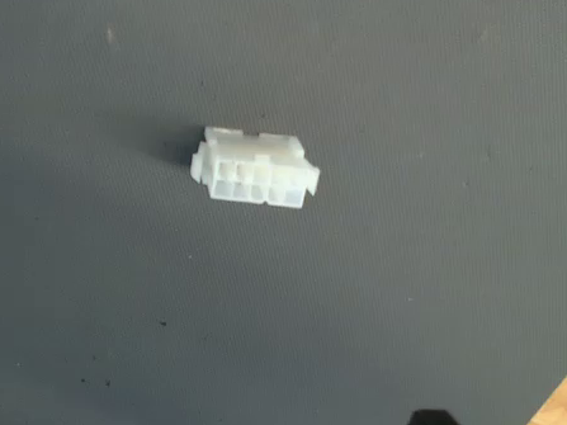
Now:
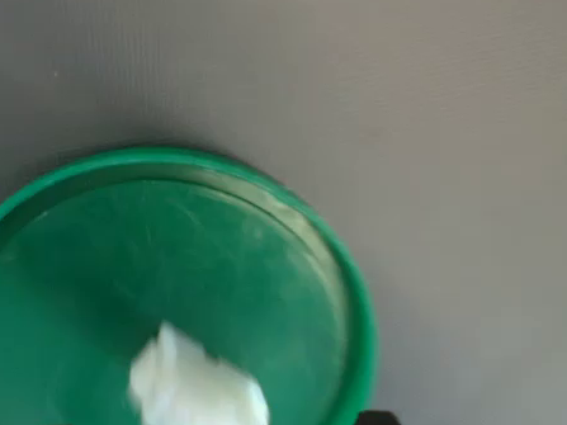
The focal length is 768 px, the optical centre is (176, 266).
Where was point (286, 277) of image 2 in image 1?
out of view
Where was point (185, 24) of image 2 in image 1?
out of view
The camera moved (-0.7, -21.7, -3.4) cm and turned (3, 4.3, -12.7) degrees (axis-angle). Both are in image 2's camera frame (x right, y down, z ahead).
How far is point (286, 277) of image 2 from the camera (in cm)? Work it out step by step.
Same point in image 1: out of view, so can't triangulate
Depth ≈ 15.0 cm
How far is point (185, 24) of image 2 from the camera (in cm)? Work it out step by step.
Same point in image 1: out of view, so can't triangulate
Depth ≈ 13.2 cm
